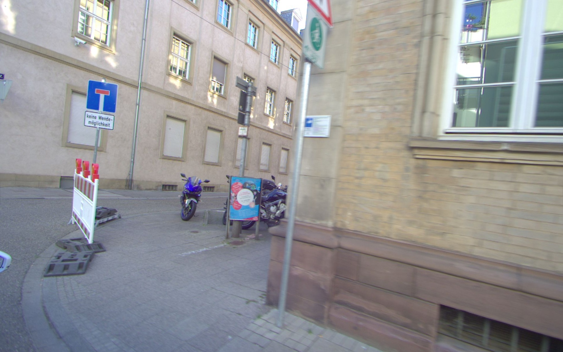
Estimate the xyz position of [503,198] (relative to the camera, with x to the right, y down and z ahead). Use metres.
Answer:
(1.69, 0.11, 2.22)

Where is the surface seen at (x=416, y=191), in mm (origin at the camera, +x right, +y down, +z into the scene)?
(1176, 62, 2544)

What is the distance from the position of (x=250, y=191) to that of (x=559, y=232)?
15.7 feet

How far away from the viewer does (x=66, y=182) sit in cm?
1189

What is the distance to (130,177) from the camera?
1396 centimetres

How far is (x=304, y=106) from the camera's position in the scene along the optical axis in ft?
8.65

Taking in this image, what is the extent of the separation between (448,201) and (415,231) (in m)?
0.35

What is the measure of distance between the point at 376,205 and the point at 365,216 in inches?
5.9

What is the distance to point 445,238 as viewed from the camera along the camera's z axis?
2402mm

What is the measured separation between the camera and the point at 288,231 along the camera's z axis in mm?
7303

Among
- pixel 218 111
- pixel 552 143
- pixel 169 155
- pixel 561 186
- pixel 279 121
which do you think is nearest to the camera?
pixel 561 186

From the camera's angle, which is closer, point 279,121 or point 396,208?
point 396,208

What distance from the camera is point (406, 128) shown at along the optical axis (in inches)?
102

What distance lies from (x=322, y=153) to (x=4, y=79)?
12.5 meters

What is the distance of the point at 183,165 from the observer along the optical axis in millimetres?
16250

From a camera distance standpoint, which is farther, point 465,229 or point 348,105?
point 348,105

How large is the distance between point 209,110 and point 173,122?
2.52m

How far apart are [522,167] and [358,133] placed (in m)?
1.29

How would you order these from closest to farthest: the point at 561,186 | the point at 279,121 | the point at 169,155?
the point at 561,186 < the point at 169,155 < the point at 279,121

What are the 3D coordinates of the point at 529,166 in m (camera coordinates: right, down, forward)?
(1.82, -0.12, 2.13)

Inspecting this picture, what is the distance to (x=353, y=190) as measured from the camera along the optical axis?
285 centimetres

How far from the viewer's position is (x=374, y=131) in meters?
2.74
